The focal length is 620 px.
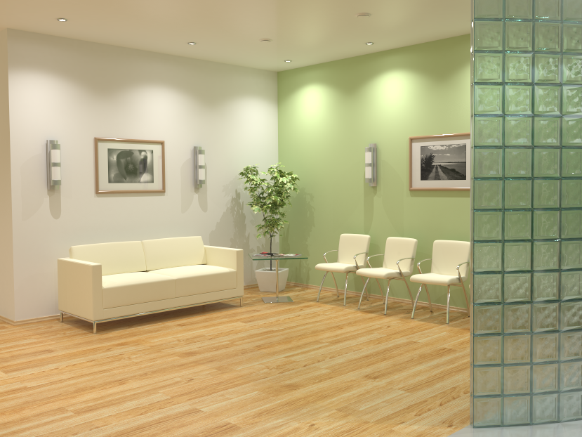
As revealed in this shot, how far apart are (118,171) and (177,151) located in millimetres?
949

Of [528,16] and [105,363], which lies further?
[105,363]

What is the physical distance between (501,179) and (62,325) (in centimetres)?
525

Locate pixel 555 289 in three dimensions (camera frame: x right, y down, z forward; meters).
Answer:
(1.72, 0.46, 4.03)

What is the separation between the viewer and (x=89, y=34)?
727 centimetres

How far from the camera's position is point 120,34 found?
23.9ft

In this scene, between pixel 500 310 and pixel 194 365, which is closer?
pixel 500 310

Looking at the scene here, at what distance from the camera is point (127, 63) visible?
26.2 feet

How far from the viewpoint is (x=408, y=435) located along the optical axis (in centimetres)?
391

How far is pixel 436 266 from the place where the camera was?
7547 mm

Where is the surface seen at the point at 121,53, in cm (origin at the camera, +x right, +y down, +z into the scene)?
(-216, -210, 793)

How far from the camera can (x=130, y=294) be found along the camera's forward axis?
6963mm

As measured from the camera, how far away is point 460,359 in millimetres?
5571

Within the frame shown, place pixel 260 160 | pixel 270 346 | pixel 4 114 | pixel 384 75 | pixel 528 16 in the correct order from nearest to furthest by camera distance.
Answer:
pixel 528 16
pixel 270 346
pixel 4 114
pixel 384 75
pixel 260 160

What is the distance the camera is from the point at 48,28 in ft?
23.0

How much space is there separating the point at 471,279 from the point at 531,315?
0.45 metres

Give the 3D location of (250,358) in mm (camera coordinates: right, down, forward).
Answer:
(-363, 1270, 5672)

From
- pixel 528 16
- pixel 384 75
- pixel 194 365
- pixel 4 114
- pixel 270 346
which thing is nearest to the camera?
pixel 528 16

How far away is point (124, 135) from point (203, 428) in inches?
192

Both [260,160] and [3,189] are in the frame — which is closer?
[3,189]

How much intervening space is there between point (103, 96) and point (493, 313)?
5.68 meters

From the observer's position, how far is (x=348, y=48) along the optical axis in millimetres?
8111

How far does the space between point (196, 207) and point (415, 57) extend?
3.61 meters
